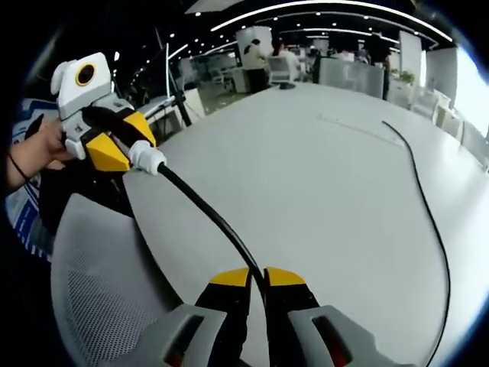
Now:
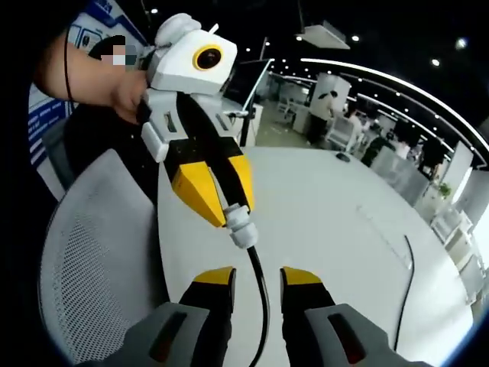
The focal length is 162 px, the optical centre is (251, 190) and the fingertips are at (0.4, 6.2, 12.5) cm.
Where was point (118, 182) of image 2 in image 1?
[92, 215]
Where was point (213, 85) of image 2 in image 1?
[102, 87]
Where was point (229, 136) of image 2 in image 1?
[124, 108]
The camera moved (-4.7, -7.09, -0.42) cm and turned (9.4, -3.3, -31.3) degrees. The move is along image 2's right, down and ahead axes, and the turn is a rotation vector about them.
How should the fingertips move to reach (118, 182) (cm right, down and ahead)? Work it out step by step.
Same point in image 1: (92, 215)
Lens distortion: too large to triangulate
Estimated depth ≈ 21.2 cm
Right of the camera ≈ -23.5 cm
Down from the camera ≈ -1.4 cm
Offset = (right, down, depth) - fingertips = (-23.5, -1.4, 21.2) - (0.4, 6.2, 12.5) = (-23.9, -7.6, 8.7) cm
Between the fingers? no
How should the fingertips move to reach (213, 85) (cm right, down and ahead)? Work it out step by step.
Same point in image 1: (102, 87)
Lens distortion: too large to triangulate
Estimated depth ≈ 13.1 cm
Right of the camera ≈ -3.7 cm
Down from the camera ≈ -10.3 cm
Offset = (right, down, depth) - fingertips = (-3.7, -10.3, 13.1) - (0.4, 6.2, 12.5) = (-4.1, -16.5, 0.6) cm
Between the fingers? no
